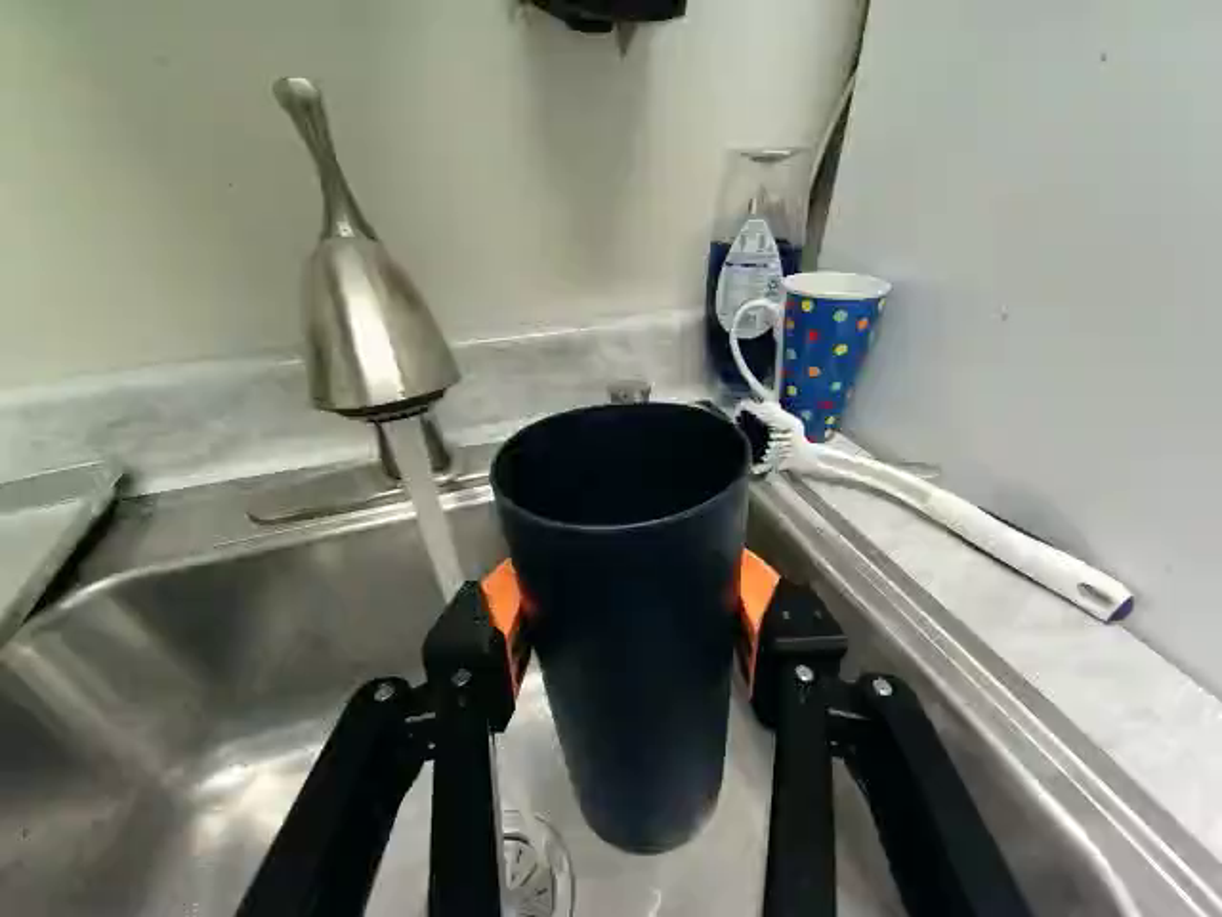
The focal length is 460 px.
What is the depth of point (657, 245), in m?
0.472
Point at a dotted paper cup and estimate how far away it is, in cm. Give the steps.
Location: (831, 354)
Edges: (782, 338), (862, 366)
Apparent size = √((862 − 782)² + (366 − 338)²) = 85 px
True size ≈ 7.4 cm
Depth = focal length × true size / apparent size = 460 × 7.4 / 85 = 40.0 cm
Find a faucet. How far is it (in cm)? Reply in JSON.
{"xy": [373, 333], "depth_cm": 15.6}
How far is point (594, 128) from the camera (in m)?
0.400
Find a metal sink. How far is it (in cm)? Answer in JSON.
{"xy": [210, 705], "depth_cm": 36.8}
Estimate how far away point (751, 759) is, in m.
0.380
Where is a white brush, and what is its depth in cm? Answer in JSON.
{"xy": [955, 516], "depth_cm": 33.6}
